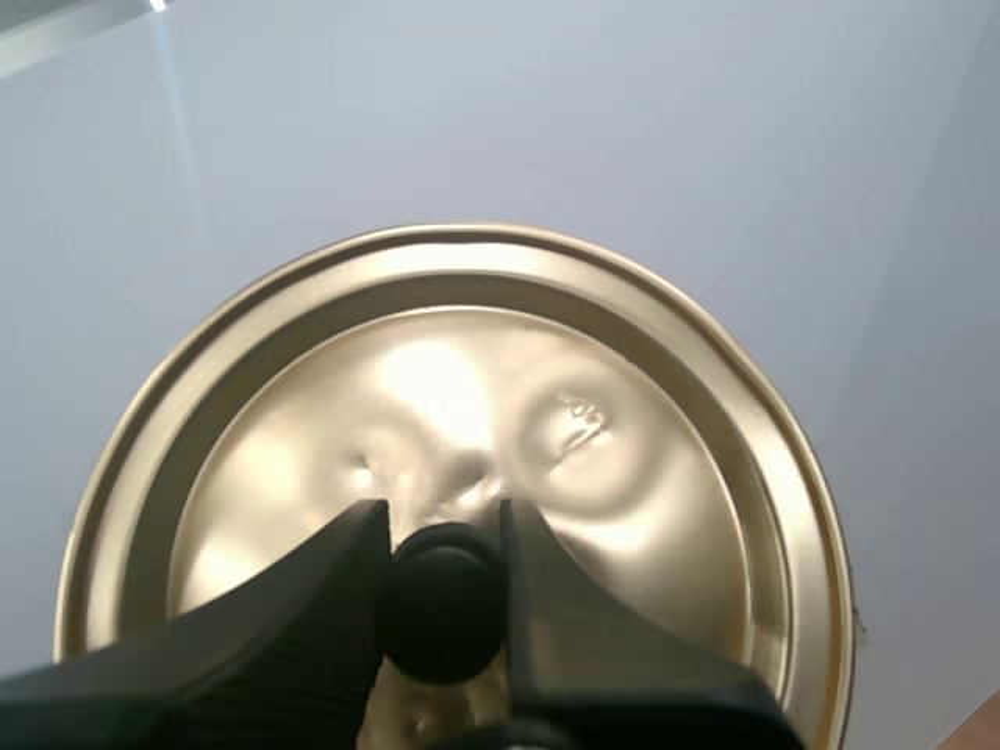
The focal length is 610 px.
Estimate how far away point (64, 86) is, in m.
0.460
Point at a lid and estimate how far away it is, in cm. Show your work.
Position in the image: (446, 371)
Edges: (121, 422), (832, 506)
Size in the image = √((832 − 121)² + (506 − 422)²) = 716 px
Physical size ≈ 15.9 cm
Distance from the camera = focal length × physical size ÷ size in the image = 610 × 15.9 ÷ 716 = 13.5 cm
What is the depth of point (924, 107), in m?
0.522
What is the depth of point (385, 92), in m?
0.481
